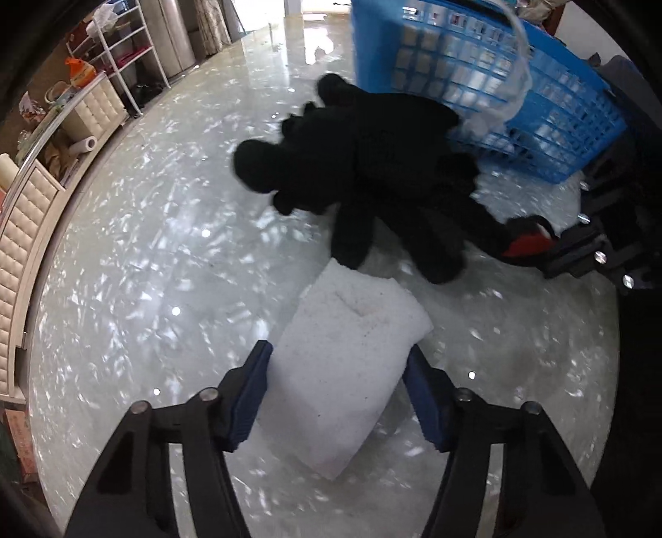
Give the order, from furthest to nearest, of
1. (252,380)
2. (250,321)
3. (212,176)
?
(212,176)
(250,321)
(252,380)

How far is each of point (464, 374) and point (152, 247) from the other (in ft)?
0.62

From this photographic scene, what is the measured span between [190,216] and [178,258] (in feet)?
0.10

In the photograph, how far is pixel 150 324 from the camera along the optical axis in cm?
11.2

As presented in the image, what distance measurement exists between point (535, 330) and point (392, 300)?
9.6 cm

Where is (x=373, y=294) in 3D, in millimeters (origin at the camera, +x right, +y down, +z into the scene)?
(17, 7, 107)

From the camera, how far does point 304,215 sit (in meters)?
0.14

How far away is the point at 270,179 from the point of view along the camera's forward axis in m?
0.09

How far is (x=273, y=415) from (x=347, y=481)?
48mm

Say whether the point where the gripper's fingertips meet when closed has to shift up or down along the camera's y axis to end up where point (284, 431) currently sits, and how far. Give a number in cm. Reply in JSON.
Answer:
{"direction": "down", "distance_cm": 2.8}

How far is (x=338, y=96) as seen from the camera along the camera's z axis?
0.11 metres

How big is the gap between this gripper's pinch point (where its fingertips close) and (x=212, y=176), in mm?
132

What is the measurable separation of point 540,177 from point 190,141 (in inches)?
11.85

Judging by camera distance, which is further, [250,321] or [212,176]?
[212,176]

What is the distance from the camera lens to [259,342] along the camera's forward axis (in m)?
0.10

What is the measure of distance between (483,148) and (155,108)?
0.34 metres

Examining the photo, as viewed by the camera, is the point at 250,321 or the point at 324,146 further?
the point at 250,321

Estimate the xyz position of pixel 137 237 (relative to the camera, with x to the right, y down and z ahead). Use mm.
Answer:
(-132, -27, 131)

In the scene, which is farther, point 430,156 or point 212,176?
point 212,176

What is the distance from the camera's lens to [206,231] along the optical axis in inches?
5.19

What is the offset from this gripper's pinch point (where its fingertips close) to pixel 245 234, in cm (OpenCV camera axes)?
(-4.8, -5.8, 0.1)

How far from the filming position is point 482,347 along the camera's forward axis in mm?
110

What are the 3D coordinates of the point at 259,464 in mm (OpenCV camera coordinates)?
(-35, 87, 90)

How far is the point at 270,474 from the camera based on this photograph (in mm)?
88

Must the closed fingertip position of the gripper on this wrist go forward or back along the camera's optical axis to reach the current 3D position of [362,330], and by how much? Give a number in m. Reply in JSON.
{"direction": "back", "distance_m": 0.028}

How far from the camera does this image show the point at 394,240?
0.13 m

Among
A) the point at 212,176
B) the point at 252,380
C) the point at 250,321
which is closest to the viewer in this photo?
the point at 252,380
